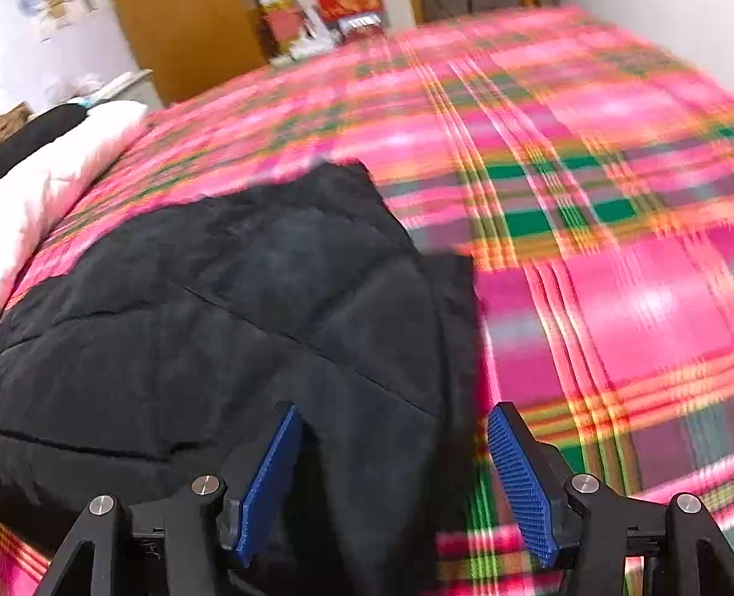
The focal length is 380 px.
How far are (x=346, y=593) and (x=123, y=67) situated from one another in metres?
2.65

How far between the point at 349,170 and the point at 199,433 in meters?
0.18

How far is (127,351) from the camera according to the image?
0.513ft

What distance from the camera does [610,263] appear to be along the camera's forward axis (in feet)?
0.73

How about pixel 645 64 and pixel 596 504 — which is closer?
pixel 596 504

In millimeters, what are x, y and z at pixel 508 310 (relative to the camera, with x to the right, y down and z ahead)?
(90, 8, 229)

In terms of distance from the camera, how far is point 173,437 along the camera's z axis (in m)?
0.13

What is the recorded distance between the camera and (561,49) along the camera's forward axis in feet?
1.62

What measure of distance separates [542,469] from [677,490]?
13.7cm

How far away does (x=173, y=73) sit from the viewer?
1.85 metres

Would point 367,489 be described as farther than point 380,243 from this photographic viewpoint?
No

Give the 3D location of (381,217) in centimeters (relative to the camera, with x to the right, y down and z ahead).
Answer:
(0.8, -4.5, 20.8)

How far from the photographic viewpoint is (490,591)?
0.421ft

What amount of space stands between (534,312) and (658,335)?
0.08 m

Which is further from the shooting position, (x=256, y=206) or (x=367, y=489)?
(x=256, y=206)

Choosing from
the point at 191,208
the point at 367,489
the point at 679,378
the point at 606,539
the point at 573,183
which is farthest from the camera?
the point at 573,183

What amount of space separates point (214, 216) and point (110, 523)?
0.20m

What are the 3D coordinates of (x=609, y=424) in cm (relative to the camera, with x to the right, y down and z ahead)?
(12.7, 6.6, 16.1)

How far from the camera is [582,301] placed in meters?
0.21

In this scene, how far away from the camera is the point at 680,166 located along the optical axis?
0.25m

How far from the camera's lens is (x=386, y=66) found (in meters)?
0.66

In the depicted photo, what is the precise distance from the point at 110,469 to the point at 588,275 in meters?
0.30

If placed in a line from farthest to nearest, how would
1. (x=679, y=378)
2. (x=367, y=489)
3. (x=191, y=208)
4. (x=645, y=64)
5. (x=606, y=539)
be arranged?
(x=645, y=64) > (x=191, y=208) > (x=679, y=378) > (x=367, y=489) > (x=606, y=539)
